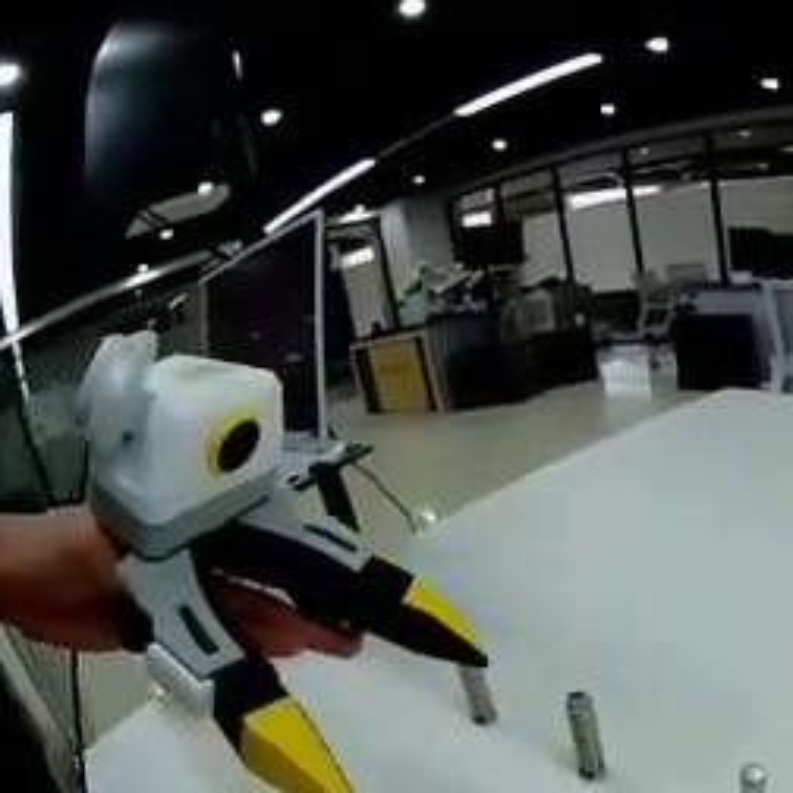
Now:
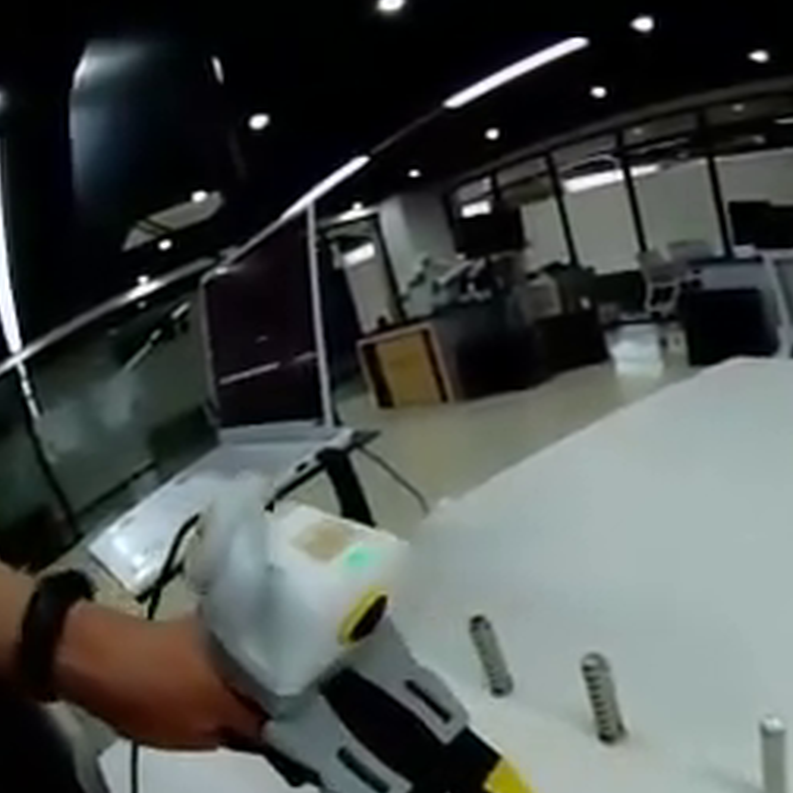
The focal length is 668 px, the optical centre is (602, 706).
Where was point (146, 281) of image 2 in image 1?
[145, 270]
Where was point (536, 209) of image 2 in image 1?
[537, 223]
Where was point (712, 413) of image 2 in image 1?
[701, 444]
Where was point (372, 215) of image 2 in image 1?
[374, 219]
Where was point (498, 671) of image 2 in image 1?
[481, 700]
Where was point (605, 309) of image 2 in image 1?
[599, 328]
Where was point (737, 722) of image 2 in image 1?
[718, 768]
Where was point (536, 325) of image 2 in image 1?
[529, 340]
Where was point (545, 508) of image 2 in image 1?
[533, 533]
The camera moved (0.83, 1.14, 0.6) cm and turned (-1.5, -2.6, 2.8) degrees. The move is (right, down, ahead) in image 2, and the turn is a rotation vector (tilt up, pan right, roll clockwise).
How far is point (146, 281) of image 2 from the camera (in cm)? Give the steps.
Match in image 1: (145, 270)
Lens distortion: too large to triangulate
Depth ≈ 402.1 cm
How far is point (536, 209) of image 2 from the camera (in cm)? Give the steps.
Match in image 1: (537, 223)
Lens distortion: too large to triangulate
Depth ≈ 483.2 cm
